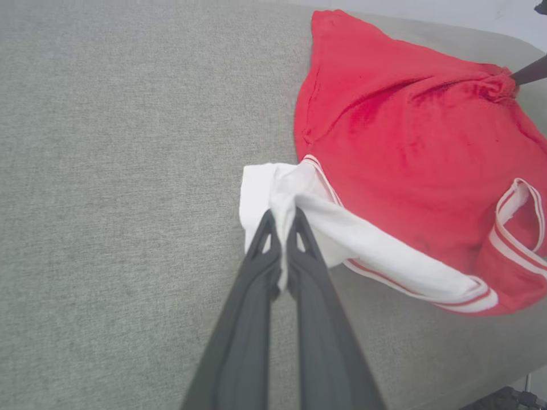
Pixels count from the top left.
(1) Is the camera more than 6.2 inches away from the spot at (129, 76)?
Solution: Yes.
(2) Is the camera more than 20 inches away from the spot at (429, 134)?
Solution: No.
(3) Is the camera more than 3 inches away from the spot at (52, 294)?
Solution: Yes.
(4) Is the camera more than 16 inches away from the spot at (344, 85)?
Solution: No.
